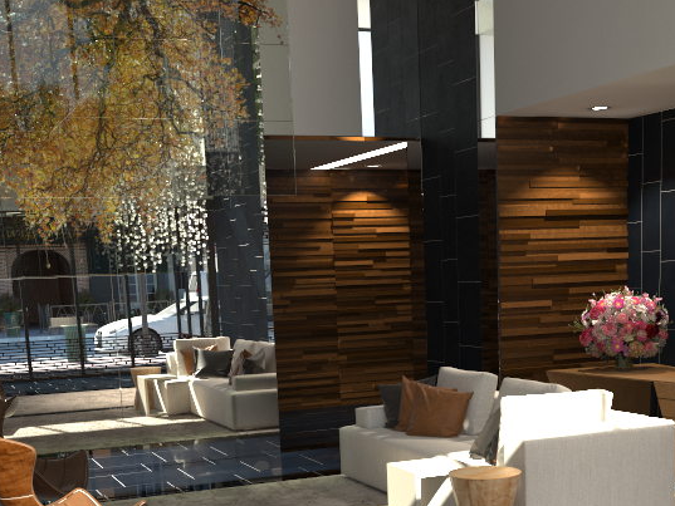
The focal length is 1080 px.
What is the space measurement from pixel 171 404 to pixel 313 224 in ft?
13.7

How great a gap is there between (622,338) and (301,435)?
3.75 m

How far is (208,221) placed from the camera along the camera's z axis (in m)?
9.66

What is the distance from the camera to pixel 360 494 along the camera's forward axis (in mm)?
7744

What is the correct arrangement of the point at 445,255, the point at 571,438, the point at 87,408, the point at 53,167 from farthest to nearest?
the point at 445,255
the point at 87,408
the point at 53,167
the point at 571,438

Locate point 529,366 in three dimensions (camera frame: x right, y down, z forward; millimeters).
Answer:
(1643, 954, 9237)

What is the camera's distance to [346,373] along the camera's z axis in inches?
521

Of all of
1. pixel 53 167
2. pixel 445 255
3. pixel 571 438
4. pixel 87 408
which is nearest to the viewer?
pixel 571 438

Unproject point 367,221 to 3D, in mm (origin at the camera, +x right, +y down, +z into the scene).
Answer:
(364, -350, 13381)

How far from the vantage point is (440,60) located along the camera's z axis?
10054mm

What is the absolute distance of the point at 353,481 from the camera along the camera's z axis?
8230 millimetres

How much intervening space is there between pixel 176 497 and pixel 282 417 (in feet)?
14.7

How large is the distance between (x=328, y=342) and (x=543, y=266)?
4.38 metres

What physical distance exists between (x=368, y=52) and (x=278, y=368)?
4.20 meters

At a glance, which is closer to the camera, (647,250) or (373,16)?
(647,250)

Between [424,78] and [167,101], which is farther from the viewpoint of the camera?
[424,78]

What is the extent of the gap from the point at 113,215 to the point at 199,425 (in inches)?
83.9

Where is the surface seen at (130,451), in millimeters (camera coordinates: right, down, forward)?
(-1801, 1701, 9309)

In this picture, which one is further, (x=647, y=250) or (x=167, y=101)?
(x=647, y=250)

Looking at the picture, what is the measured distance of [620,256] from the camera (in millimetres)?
9571

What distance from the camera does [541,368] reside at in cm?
924

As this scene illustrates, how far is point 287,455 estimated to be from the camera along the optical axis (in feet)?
31.8

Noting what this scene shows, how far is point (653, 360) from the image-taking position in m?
9.25
